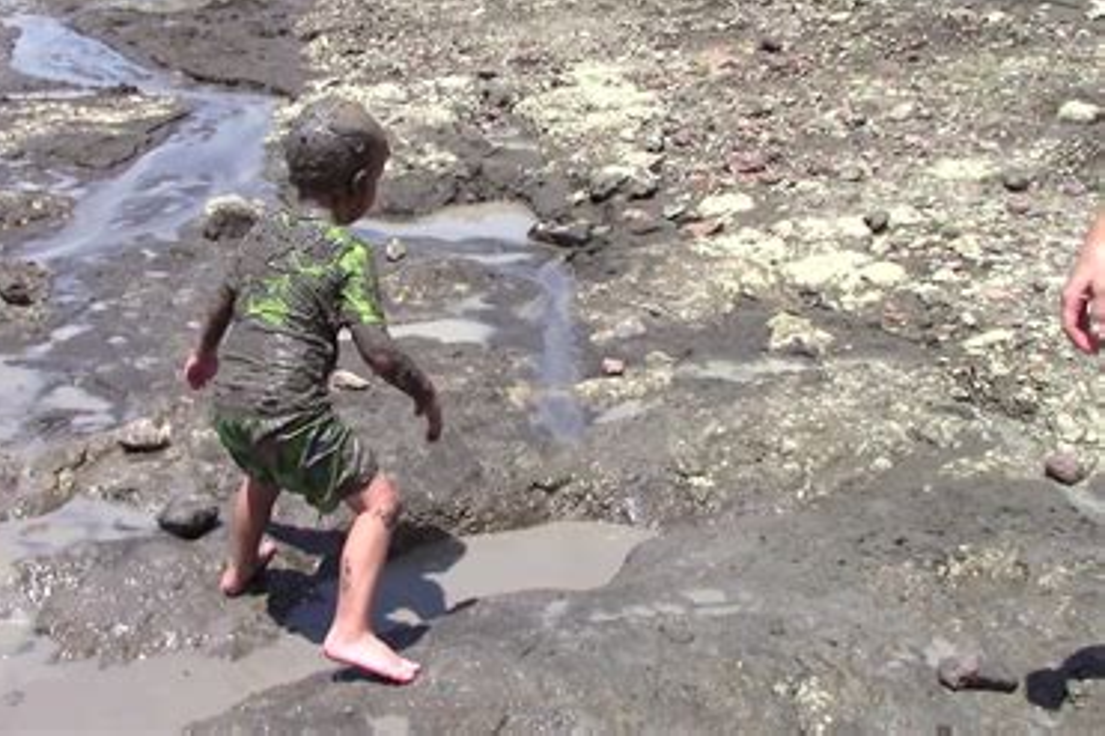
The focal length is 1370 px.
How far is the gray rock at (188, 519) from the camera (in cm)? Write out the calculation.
Endpoints: (156, 519), (219, 519)
Real span ≈ 17.8 cm
Span in pixels = 219 − 156 = 63 px
Distance from the camera = focal length × real span / span in pixels = 1370 × 17.8 / 63 = 387.1 cm
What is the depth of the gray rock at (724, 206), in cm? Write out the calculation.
Endpoints: (696, 205), (754, 204)
Real span ≈ 27.2 cm
Span in pixels = √((754 − 696)² + (205 − 204)²) = 58 px
Distance from the camera = focal length × real span / span in pixels = 1370 × 27.2 / 58 = 642.5 cm
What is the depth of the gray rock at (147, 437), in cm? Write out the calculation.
Endpoints: (116, 435), (171, 435)
Real span ≈ 17.5 cm
Span in pixels = 171 − 116 = 55 px
Distance from the camera = focal length × real span / span in pixels = 1370 × 17.5 / 55 = 435.9 cm
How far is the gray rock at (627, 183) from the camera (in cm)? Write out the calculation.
Endpoints: (588, 185), (658, 182)
Real span ≈ 34.3 cm
Span in pixels = √((658 − 588)² + (185 − 182)²) = 70 px
Distance from the camera = focal length × real span / span in pixels = 1370 × 34.3 / 70 = 671.3 cm
